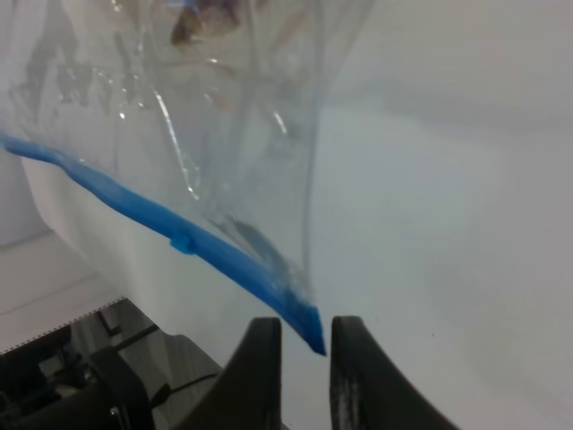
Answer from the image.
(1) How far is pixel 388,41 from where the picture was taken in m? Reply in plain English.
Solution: The camera sees pixel 388,41 at a depth of 0.206 m.
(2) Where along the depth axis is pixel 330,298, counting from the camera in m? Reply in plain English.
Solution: The z-distance from the camera to pixel 330,298 is 0.292 m.
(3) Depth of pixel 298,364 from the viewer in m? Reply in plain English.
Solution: The depth of pixel 298,364 is 0.343 m.
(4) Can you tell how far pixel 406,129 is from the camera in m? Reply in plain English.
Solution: The camera sees pixel 406,129 at a depth of 0.214 m.
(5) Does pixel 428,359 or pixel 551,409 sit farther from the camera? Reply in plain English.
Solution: In terms of distance to the camera, between pixel 428,359 and pixel 551,409 the larger belongs to pixel 428,359.
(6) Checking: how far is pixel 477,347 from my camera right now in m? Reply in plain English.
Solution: The depth of pixel 477,347 is 0.223 m.
